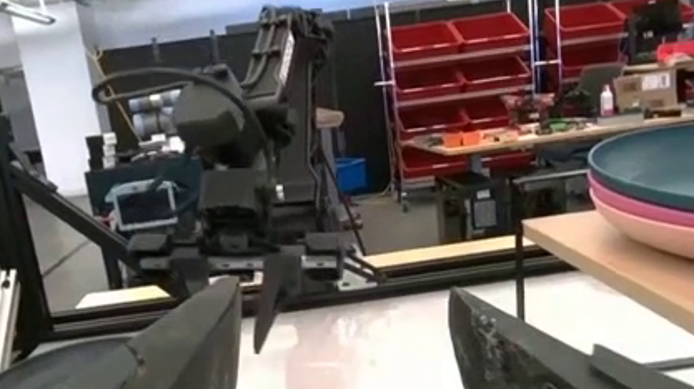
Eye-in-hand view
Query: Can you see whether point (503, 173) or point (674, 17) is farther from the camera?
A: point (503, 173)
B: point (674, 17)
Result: B
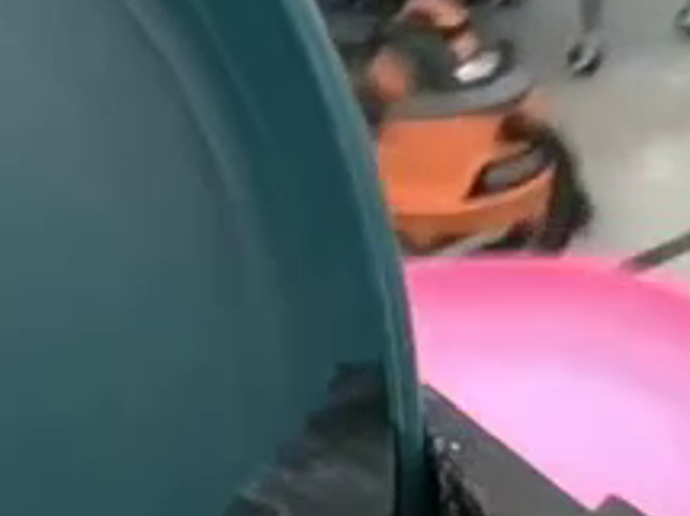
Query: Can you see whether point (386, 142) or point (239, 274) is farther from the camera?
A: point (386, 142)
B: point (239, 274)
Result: A
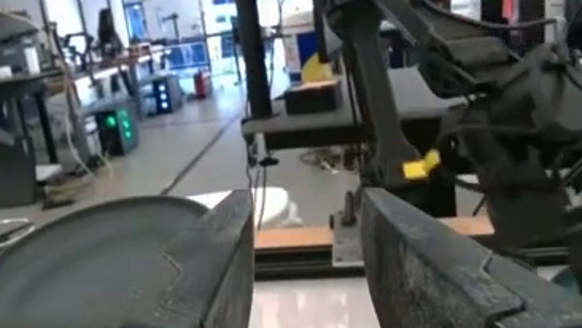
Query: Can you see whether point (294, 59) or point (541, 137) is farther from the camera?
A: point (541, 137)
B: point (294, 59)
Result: B
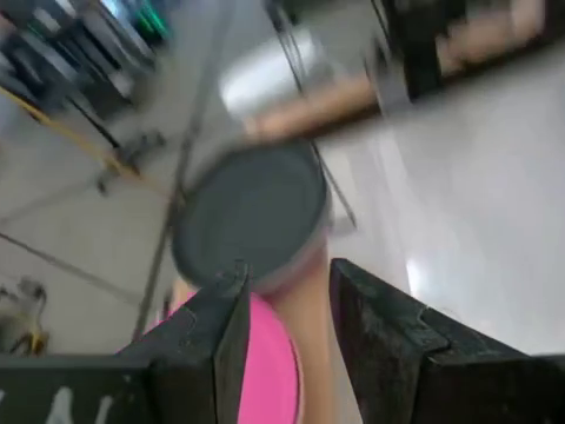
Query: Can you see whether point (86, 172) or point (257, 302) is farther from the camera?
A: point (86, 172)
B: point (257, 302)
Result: A
